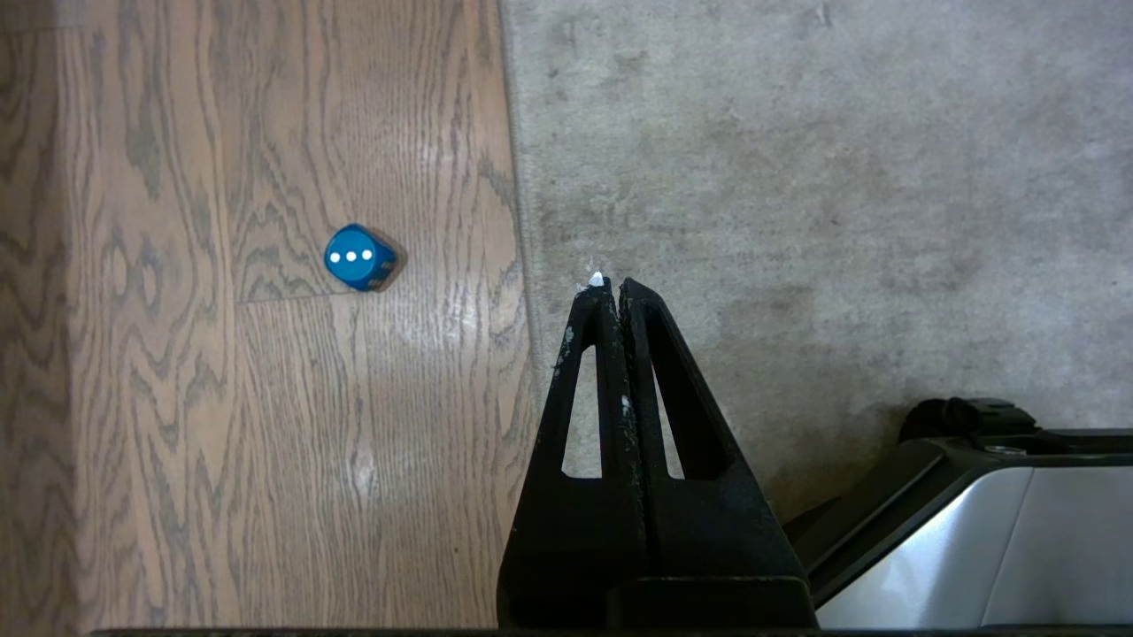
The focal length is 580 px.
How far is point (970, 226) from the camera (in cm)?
55.6
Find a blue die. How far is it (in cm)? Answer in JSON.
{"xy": [359, 259], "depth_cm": 51.9}
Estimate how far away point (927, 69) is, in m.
0.555
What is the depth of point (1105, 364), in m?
0.553
